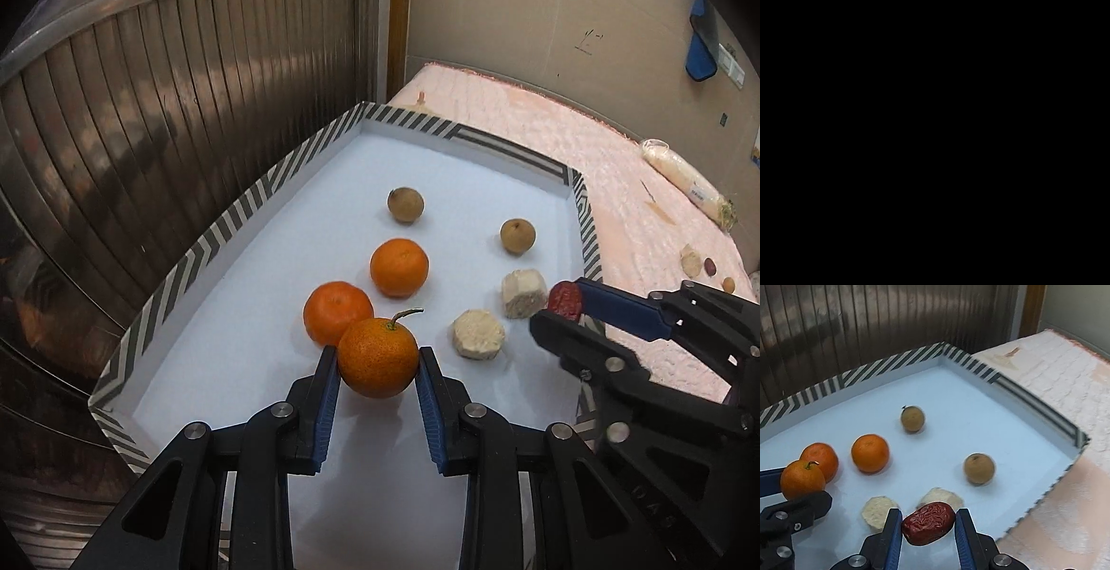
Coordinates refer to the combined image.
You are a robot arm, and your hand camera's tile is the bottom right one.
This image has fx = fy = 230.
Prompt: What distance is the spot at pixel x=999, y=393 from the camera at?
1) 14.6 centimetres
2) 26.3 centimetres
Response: 2

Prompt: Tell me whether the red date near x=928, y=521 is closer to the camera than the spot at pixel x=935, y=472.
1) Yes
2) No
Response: 1

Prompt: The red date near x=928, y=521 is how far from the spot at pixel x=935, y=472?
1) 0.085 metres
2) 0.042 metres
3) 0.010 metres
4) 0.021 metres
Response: 1

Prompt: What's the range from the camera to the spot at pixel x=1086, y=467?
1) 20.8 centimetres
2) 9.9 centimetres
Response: 1

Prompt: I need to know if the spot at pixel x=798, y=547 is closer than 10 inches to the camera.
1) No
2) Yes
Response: 2

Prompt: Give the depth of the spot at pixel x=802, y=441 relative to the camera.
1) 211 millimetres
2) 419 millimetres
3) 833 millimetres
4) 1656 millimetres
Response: 1

